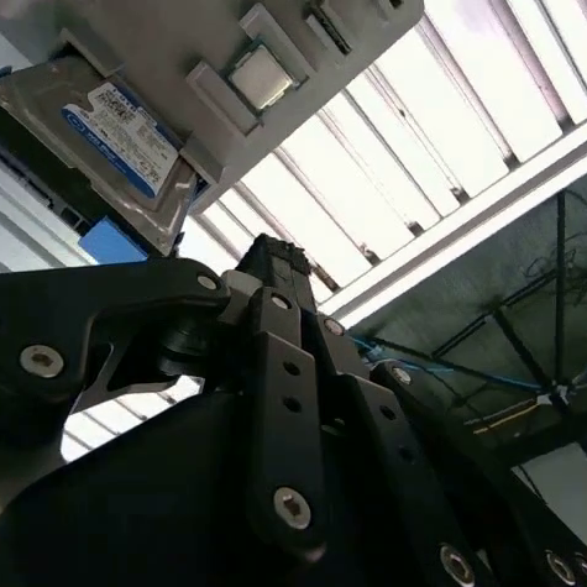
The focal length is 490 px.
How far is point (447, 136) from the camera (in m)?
0.34
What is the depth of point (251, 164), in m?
0.35
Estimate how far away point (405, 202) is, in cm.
36.9
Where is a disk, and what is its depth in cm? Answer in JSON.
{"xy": [104, 130], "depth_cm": 24.9}
